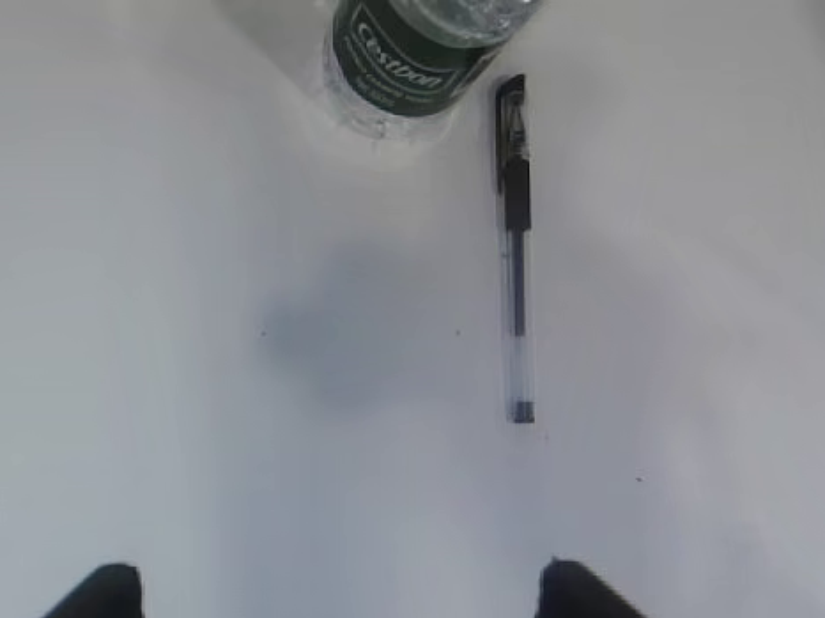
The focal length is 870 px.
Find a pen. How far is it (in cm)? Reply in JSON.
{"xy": [510, 92], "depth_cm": 38.1}
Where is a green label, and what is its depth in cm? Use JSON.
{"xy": [400, 71], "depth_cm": 31.1}
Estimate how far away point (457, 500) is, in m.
0.360
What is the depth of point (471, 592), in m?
0.357
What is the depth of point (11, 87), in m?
0.337
